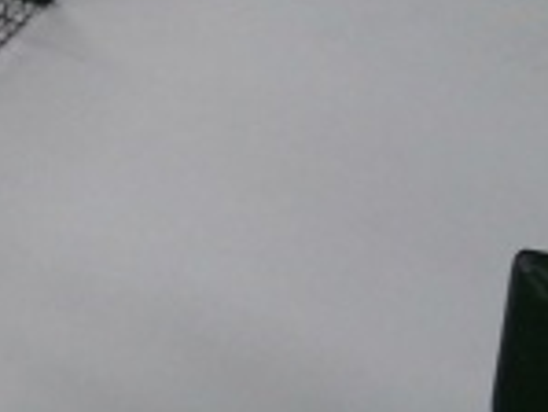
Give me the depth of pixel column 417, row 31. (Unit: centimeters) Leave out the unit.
34.9

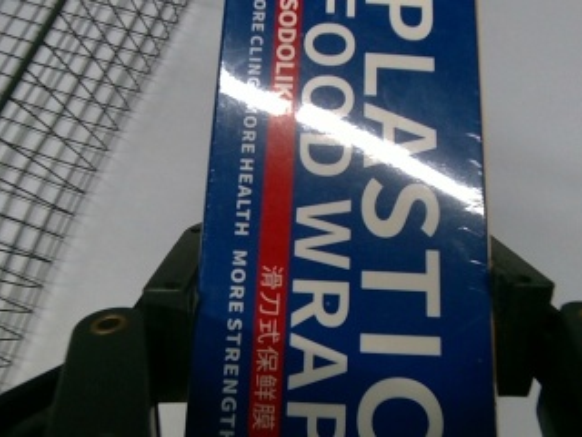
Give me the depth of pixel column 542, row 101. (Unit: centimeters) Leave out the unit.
21.9

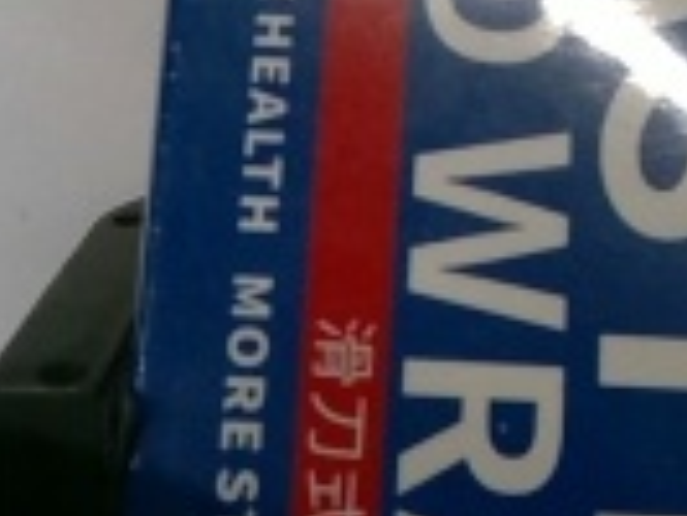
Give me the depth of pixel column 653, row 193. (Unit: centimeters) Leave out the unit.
6.2

